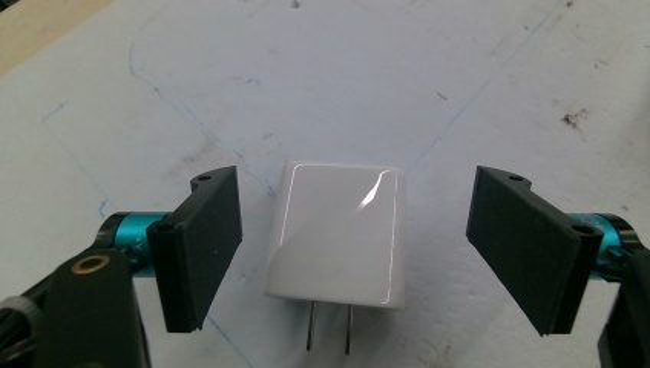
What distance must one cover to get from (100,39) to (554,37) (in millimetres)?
253

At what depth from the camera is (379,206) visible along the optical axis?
11.8 centimetres

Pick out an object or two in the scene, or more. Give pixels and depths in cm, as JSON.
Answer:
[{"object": "white wall charger", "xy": [338, 233], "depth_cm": 11.5}]

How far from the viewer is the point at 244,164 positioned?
157 millimetres

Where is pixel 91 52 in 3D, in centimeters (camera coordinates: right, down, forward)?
(-13.6, -7.6, 19.1)

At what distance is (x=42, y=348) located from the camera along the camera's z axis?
4.5cm

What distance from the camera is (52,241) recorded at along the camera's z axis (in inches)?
5.86

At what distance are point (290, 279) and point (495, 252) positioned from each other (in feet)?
0.209

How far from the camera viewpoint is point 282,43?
18.3 centimetres

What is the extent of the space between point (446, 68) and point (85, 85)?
195 mm

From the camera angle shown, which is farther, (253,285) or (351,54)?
(351,54)

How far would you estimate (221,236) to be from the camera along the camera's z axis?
3.55 inches

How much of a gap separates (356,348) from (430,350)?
27 mm

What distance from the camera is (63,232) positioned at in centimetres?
15.0

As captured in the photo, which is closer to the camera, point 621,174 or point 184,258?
point 184,258

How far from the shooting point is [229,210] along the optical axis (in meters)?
0.097

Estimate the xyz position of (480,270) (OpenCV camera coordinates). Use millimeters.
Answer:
(62, 34, 131)
